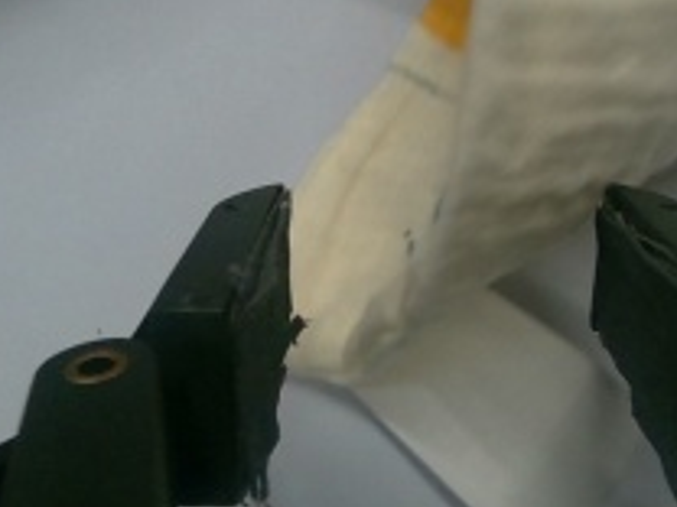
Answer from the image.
the surface at <47, 60> depth (from camera) (centimeters):
22
the surface at <301, 216> vs the surface at <229, 459> nearer camera:
surface at <229, 459>
est. distance the surface at <47, 60> to the surface at <301, 216> (centimeters):
11
depth reading for the surface at <369, 264> (centimeters):
14
range to the surface at <421, 50> (centimeters):
17
